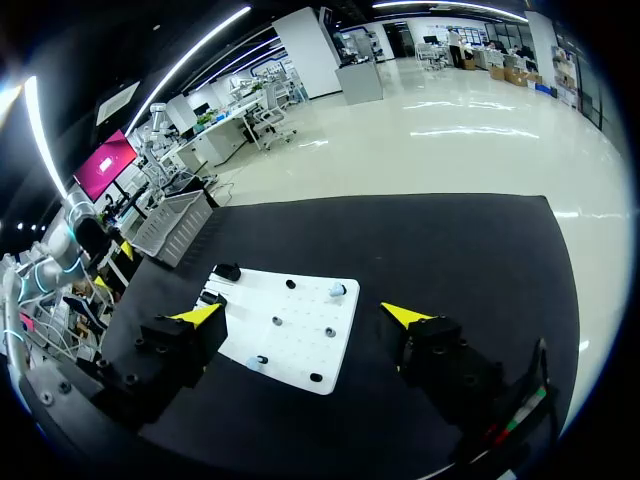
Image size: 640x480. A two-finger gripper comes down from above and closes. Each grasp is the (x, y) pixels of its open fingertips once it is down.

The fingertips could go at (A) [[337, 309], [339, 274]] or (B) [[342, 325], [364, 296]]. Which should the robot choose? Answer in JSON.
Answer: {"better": "A", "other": "misses"}

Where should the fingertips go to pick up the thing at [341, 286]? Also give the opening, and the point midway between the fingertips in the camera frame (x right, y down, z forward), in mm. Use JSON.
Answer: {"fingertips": [[338, 303], [339, 280]], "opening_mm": 36, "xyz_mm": [41, 78, 277]}

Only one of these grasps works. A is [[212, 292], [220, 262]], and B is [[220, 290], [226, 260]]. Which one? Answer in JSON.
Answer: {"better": "B", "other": "slips"}

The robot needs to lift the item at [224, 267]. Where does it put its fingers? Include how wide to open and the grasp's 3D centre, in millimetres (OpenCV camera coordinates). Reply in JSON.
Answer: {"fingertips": [[224, 287], [232, 262]], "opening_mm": 55, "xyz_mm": [-151, 77, 375]}

